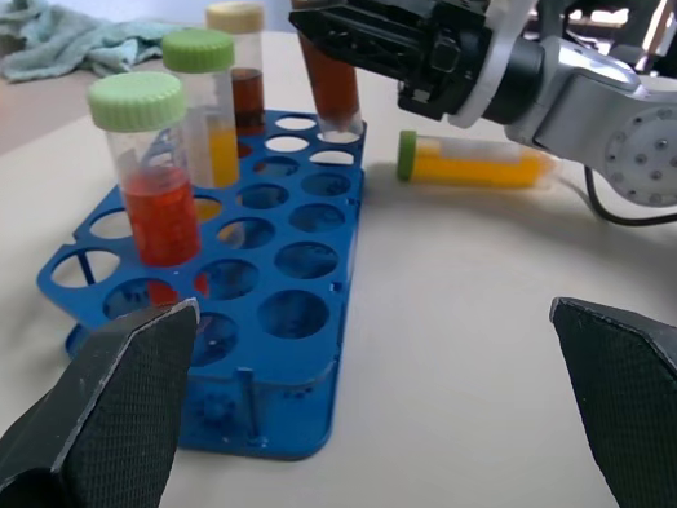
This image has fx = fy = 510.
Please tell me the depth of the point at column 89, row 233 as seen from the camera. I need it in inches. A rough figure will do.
9
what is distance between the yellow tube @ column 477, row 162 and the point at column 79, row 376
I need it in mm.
338
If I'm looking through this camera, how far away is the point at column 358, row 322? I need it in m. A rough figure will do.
0.25
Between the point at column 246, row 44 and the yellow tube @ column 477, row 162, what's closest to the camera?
point at column 246, row 44
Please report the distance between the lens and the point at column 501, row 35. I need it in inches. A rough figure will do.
11
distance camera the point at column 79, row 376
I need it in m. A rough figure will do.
0.07
